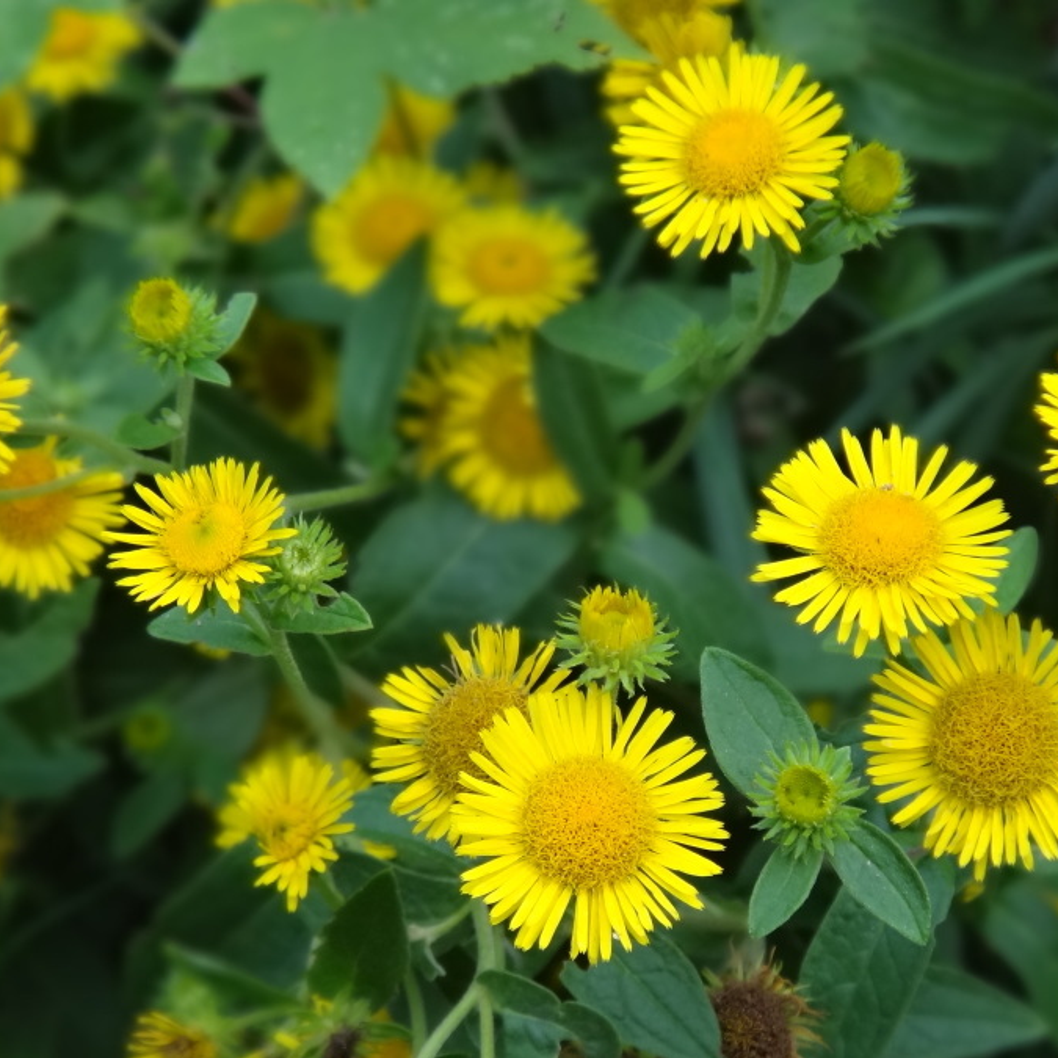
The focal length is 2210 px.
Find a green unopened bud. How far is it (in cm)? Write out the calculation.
Location: (615, 640)
Edges: (566, 613), (666, 665)
Span in pixels = sqrt((666 - 566)**2 + (665 - 613)**2) = 113 px
True span ~ 1.3 cm
Distance = focal length * true span / span in pixels = 2210 * 1.3 / 113 = 25.4 cm
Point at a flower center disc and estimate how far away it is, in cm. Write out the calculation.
Location: (586, 823)
Edges: (522, 803), (651, 844)
Span in pixels = sqrt((651 - 522)**2 + (844 - 803)**2) = 135 px
True span ~ 1.6 cm
Distance = focal length * true span / span in pixels = 2210 * 1.6 / 135 = 26.2 cm
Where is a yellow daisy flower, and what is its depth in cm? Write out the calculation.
Location: (585, 820)
Edges: (489, 728), (698, 908)
Span in pixels = sqrt((698 - 489)**2 + (908 - 728)**2) = 276 px
True span ~ 3.2 cm
Distance = focal length * true span / span in pixels = 2210 * 3.2 / 276 = 25.6 cm
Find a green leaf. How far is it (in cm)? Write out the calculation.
Location: (381, 358)
Edges: (359, 458), (406, 253)
Span in pixels = sqrt((406 - 359)**2 + (458 - 253)**2) = 210 px
True span ~ 3.4 cm
Distance = focal length * true span / span in pixels = 2210 * 3.4 / 210 = 35.8 cm
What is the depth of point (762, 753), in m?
0.26
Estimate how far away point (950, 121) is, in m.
0.38
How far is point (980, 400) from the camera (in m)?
0.39
